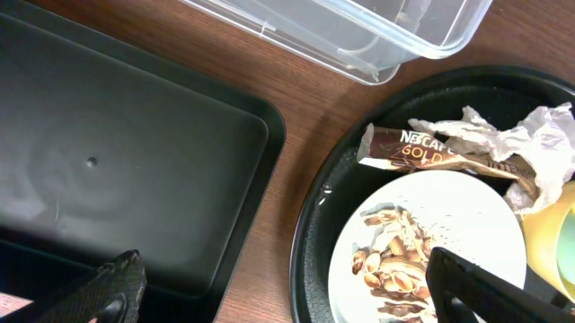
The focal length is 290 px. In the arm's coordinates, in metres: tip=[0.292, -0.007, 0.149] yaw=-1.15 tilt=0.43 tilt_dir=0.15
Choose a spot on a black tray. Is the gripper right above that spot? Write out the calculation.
Black tray: at (501, 90)
Going straight down, the gripper lands at: (264, 194)
Offset right in the image ~ 0.225 m
Offset up in the image ~ 0.097 m
Image right, in the arm's axes = (cos(yaw), sin(yaw)) = (cos(-1.15), sin(-1.15)) = (0.408, -0.913)
Image up, in the arm's axes = (-sin(yaw), cos(yaw)) = (0.913, 0.408)
Move = offset right * image right + offset up * image up = 0.225 * (0.408, -0.913) + 0.097 * (0.913, 0.408) = (0.180, -0.166) m
Goal = tip + move = (0.292, -0.007) + (0.180, -0.166) = (0.472, -0.173) m
Length of the move = sqrt(0.180**2 + (-0.166)**2) = 0.245 m
Lined up (within 0.02 m)? 0.245 >= 0.02, so no
